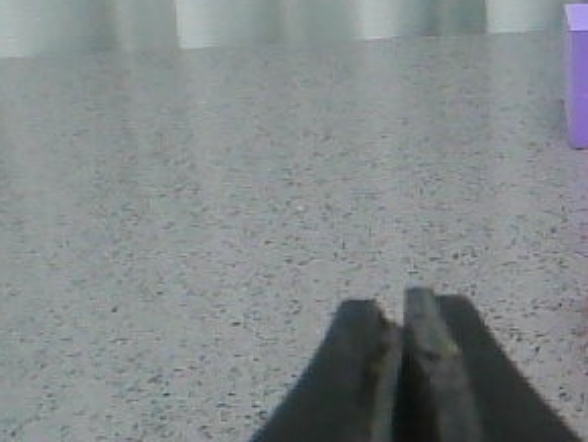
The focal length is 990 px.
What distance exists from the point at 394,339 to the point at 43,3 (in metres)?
0.688

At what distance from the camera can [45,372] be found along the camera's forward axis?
337 millimetres

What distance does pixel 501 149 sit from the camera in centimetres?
48.0

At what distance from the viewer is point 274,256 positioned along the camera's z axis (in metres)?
0.397

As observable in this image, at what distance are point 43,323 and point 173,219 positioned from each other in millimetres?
91

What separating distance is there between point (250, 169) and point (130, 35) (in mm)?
317

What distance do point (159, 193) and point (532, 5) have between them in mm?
354

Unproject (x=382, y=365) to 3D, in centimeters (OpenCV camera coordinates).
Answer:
(0.9, 1.5, 10.3)

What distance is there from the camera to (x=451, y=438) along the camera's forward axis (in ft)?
0.288

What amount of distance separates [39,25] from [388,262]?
18.25 inches

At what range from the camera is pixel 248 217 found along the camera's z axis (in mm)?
434

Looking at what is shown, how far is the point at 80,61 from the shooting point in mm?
734

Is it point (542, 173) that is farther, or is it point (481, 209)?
point (542, 173)

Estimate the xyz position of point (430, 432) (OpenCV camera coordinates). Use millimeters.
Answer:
(13, 20, 97)

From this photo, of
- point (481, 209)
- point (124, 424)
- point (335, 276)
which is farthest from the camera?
point (481, 209)

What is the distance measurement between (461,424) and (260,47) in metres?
0.659

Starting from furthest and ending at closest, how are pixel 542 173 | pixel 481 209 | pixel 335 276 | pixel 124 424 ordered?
pixel 542 173 → pixel 481 209 → pixel 335 276 → pixel 124 424

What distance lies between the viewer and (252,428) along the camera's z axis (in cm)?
29.3

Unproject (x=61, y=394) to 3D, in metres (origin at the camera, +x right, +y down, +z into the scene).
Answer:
(-0.071, 0.053, 0.323)

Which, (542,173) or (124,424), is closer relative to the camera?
(124,424)

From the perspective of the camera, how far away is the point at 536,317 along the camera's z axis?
331 mm

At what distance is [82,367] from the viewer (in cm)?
33.7

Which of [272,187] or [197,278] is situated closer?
[197,278]
